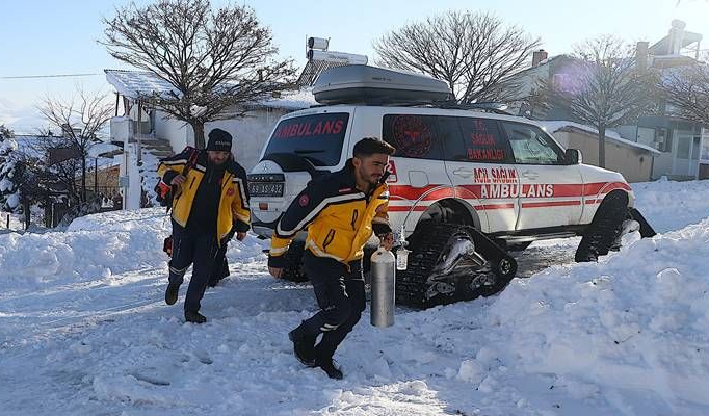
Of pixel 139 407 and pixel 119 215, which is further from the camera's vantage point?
pixel 119 215

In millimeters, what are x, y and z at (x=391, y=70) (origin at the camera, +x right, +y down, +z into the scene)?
(394, -1474, 6497)

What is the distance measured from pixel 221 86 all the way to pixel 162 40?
8.79ft

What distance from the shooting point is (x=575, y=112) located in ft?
99.3

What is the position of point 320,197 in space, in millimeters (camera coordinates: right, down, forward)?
(-221, -72, 3969)

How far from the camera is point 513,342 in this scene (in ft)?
15.4

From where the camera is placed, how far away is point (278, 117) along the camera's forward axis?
2545 centimetres

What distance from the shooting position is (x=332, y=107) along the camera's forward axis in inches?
243

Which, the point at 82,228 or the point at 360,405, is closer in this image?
the point at 360,405

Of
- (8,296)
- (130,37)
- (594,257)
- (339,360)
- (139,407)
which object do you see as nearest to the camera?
(139,407)

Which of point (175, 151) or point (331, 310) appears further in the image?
point (175, 151)

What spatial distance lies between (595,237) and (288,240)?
519cm

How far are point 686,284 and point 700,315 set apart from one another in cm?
33

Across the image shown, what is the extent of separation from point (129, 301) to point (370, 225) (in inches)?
128

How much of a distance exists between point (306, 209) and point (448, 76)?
83.9 feet

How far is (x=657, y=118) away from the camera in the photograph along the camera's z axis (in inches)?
1522

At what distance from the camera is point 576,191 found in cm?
761

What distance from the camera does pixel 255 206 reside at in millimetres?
6018

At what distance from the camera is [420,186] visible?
5960 mm

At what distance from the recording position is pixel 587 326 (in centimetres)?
441

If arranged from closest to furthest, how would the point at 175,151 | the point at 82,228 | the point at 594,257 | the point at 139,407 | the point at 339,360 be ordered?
the point at 139,407, the point at 339,360, the point at 594,257, the point at 82,228, the point at 175,151

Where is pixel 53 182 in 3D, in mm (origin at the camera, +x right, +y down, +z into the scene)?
(-15062, -1276, 30038)

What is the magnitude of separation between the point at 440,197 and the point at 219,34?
1763cm
